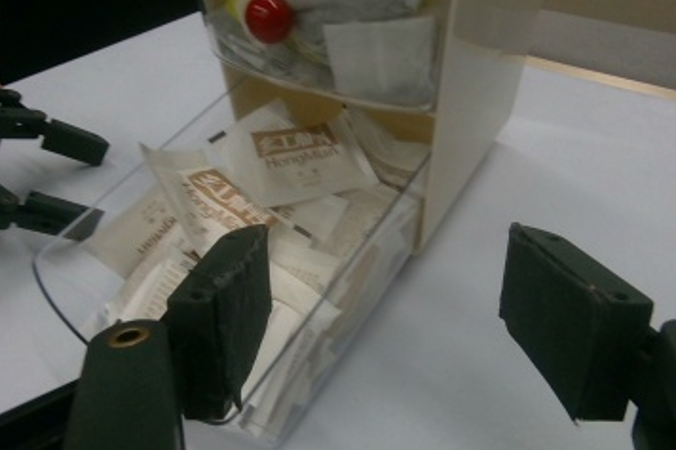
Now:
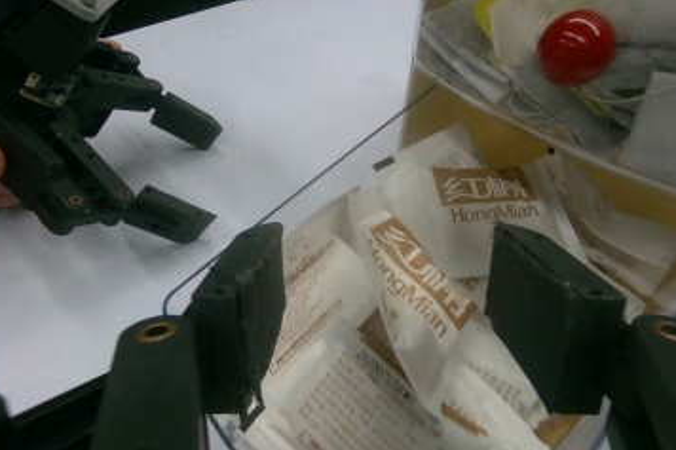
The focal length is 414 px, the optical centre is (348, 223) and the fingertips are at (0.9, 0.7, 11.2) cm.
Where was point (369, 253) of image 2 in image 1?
[184, 192]
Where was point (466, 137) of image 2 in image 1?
[283, 108]
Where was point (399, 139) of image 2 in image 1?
[231, 118]
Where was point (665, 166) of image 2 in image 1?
[361, 88]
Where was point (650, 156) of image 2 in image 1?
[350, 83]
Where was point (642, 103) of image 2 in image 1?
[327, 47]
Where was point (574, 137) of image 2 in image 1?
[309, 81]
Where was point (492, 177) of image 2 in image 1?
[301, 132]
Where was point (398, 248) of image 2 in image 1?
[212, 187]
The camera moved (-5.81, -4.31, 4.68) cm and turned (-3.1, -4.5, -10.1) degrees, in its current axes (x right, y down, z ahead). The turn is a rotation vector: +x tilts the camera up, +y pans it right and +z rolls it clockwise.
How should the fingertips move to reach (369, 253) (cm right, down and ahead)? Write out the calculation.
In image 1: (184, 192)
Lens distortion: small
With the camera's turn undone = (184, 192) rotated by (3.1, 4.5, 10.1) degrees = (229, 146)
Parallax in x = 229 - 369 = -140 px
Pixels from centre = 229 - 348 = -119 px
Depth = (focal length * move right - pixels from centre * move ahead) / parallax = (414 * (-5.81) - (-119) * 4.68) / (-140) = (-2405.34 - (-556.92)) / (-140) = -1848.42 / (-140) = 13.2 cm
Right of the camera = (x - centre x) * depth / focal length = (369 - 348) * 13.2 / 414 = 0.7 cm
Down from the camera = (y - centre y) * depth / focal length = (253 - 223) * 13.2 / 414 = 1.0 cm
Offset = (right, down, depth) - fingertips = (0.7, 1.0, 13.2) - (0.9, 0.7, 11.2) = (-0.2, 0.3, 2.0) cm
If I closed now, would that point be between the fingertips? no
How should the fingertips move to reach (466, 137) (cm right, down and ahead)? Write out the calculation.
In image 1: (283, 108)
Lens distortion: small
With the camera's turn undone = (283, 108) rotated by (3.1, 4.5, 10.1) degrees = (338, 78)
Parallax in x = 338 - 466 = -128 px
Pixels from centre = 338 - 348 = -10 px
Depth = (focal length * move right - pixels from centre * move ahead) / parallax = (414 * (-5.81) - (-10) * 4.68) / (-128) = (-2405.34 - (-46.8)) / (-128) = -2358.54 / (-128) = 18.4 cm
Right of the camera = (x - centre x) * depth / focal length = (466 - 348) * 18.4 / 414 = 5.2 cm
Down from the camera = (y - centre y) * depth / focal length = (137 - 223) * 18.4 / 414 = -3.8 cm
Offset = (right, down, depth) - fingertips = (5.2, -3.8, 18.4) - (0.9, 0.7, 11.2) = (4.3, -4.5, 7.2) cm
If I closed now, would that point be between the fingertips? no
